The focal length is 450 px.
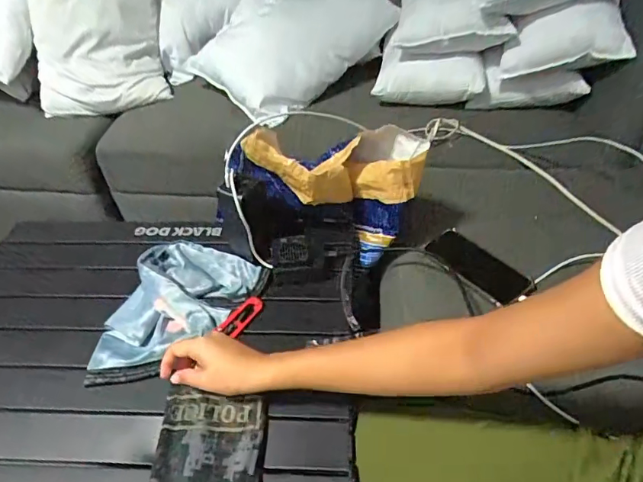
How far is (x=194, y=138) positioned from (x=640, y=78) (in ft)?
3.371

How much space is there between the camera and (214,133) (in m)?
1.153

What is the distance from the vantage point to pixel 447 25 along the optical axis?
1210 mm

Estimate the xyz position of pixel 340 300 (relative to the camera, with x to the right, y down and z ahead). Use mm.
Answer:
(28, 86, 661)

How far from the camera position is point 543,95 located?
104.8 centimetres

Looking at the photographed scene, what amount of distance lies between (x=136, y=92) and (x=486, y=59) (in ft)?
2.796

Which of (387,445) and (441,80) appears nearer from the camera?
(387,445)

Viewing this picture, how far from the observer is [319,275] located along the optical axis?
67.0 centimetres

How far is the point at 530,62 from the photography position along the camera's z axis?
0.987 metres

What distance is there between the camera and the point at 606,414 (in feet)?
1.822

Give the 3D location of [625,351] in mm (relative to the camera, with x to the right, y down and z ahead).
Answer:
(215, 79, 323)

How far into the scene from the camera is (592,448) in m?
0.454

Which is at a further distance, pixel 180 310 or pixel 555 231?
pixel 555 231

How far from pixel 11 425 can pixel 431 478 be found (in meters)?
0.482

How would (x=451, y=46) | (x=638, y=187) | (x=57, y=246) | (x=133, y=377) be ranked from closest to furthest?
(x=133, y=377) → (x=57, y=246) → (x=638, y=187) → (x=451, y=46)

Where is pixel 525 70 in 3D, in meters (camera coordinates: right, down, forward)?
(0.449, -0.376, 1.003)

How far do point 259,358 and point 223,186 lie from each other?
0.261 metres

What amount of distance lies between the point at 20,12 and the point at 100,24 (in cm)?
17.9

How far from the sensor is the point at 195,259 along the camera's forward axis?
678 mm

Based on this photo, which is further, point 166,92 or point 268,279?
point 166,92

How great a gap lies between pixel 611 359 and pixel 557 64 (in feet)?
2.787

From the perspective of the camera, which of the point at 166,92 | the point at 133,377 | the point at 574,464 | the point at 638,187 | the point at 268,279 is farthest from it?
the point at 166,92

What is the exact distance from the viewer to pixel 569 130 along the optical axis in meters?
1.071
